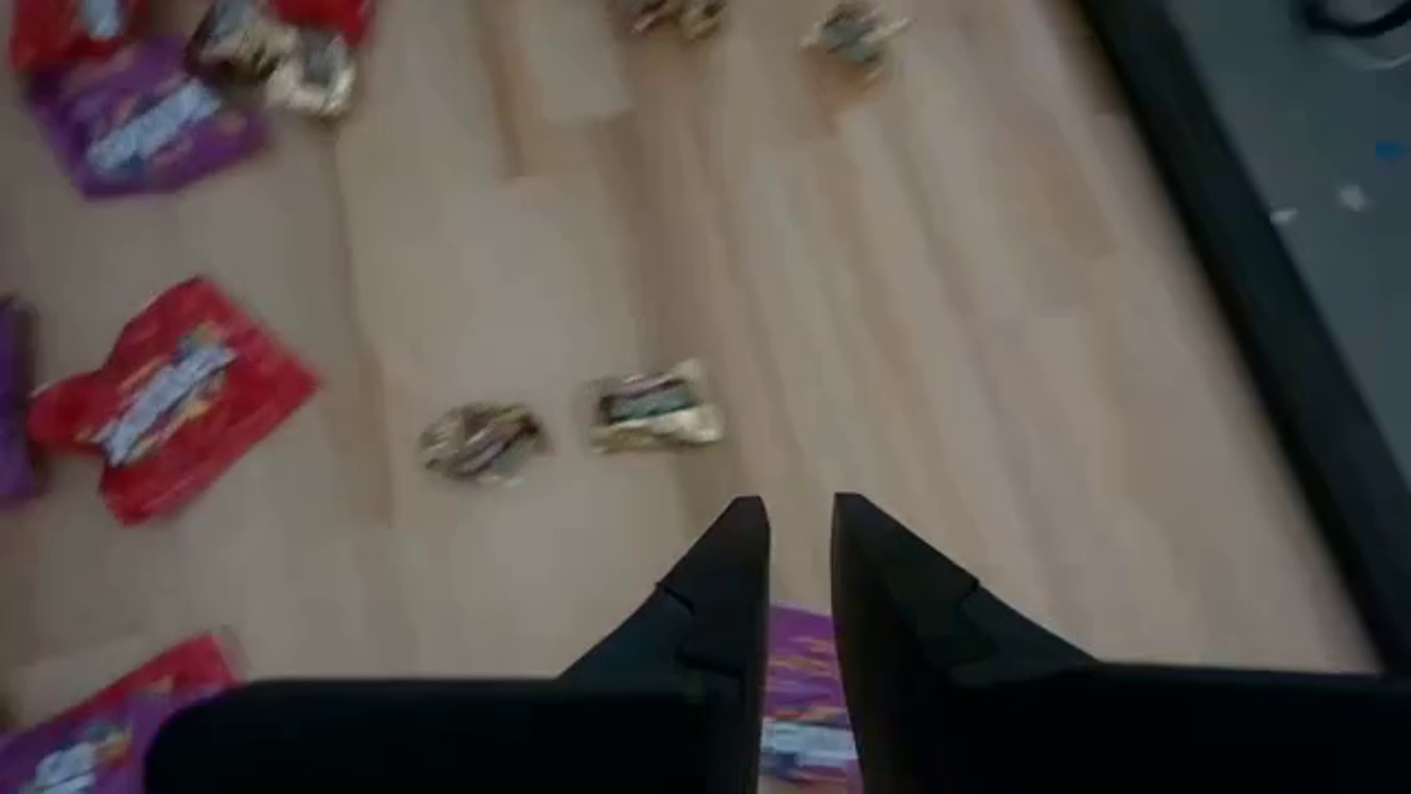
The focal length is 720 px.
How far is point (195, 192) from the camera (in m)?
0.305
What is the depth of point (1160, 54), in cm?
36.9
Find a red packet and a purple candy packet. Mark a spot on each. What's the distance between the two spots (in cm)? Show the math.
Red packet: pixel (199, 387), depth ≈ 27.8 cm
Purple candy packet: pixel (16, 464), depth ≈ 26.6 cm
Offset across the image ≈ 6.6 cm
Depth offset = 27.8 − 26.6 = 1.2 cm
Distance = √(offset across the image² + depth offset²) = √(6.6² + 1.2²) = 6.7 cm
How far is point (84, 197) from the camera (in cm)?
29.9
